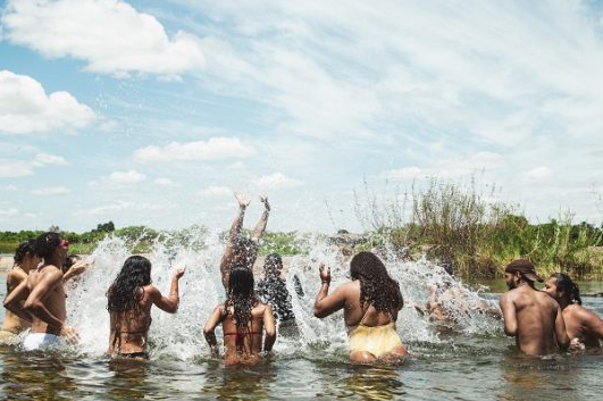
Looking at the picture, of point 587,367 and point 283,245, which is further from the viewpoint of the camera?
point 283,245

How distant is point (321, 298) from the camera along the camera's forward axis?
8.43 meters

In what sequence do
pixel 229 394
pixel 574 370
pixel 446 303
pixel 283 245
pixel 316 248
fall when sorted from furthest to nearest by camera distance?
pixel 283 245 → pixel 316 248 → pixel 446 303 → pixel 574 370 → pixel 229 394

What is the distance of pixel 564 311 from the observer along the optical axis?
379 inches

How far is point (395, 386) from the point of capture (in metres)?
7.17

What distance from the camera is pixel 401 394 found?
6.84 metres

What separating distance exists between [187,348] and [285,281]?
2.32 metres

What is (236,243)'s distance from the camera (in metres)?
9.96

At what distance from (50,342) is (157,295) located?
1547mm

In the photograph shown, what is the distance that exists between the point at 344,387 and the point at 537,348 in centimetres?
301

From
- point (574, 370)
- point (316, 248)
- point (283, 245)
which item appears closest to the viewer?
point (574, 370)

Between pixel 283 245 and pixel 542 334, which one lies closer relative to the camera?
pixel 542 334

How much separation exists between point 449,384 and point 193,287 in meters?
6.88

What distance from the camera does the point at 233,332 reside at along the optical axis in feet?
26.0

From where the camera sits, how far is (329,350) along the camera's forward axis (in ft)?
33.1

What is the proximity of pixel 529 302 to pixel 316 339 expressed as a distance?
12.3ft

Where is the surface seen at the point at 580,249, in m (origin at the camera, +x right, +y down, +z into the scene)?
(9.67, 1.69, 24.03)

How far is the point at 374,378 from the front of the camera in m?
7.52

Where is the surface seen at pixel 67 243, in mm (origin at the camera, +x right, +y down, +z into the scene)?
(-3004, 555, 8918)

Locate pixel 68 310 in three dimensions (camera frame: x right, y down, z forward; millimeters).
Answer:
(-4411, 2088, 13167)

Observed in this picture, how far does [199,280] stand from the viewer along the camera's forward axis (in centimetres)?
1352

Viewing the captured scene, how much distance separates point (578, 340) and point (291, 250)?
79.3 ft

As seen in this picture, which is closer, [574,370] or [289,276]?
[574,370]
